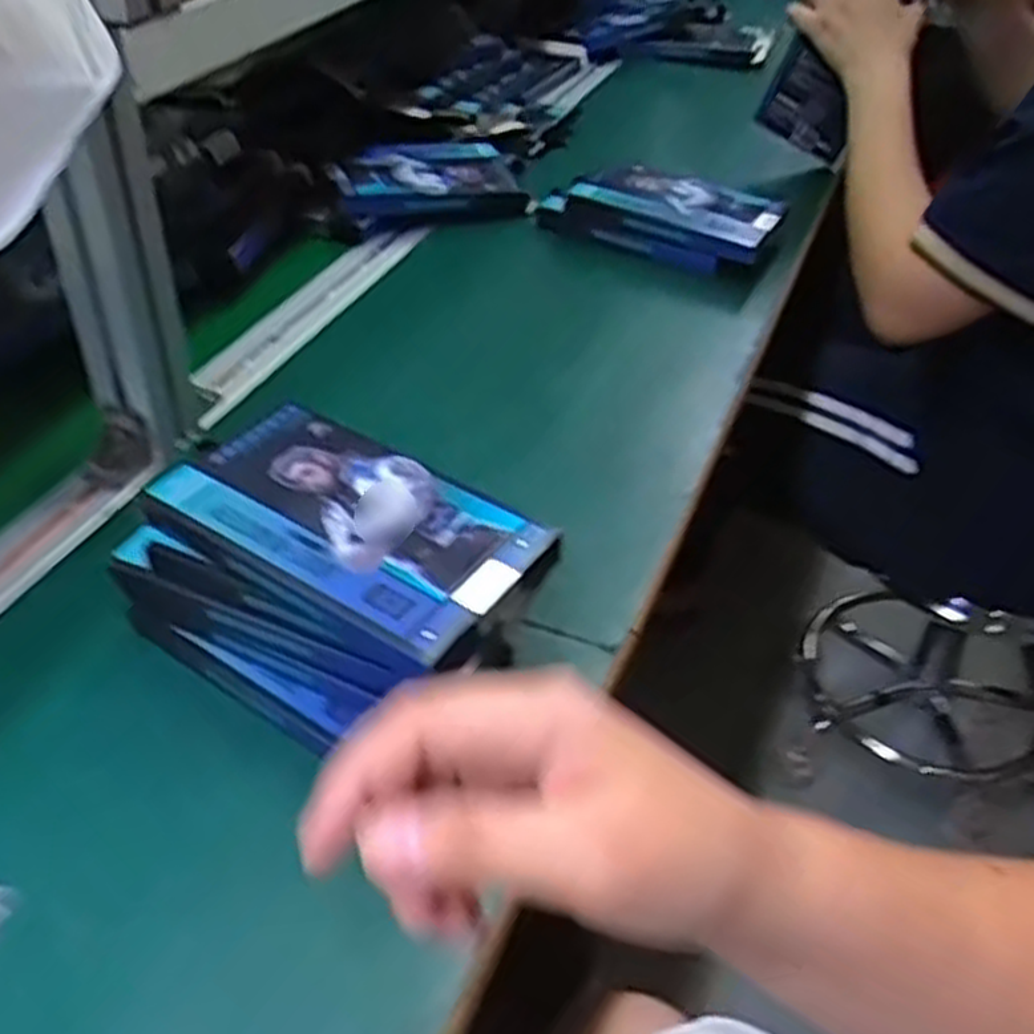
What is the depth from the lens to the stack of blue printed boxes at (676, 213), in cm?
87.2
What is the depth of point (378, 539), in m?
0.448
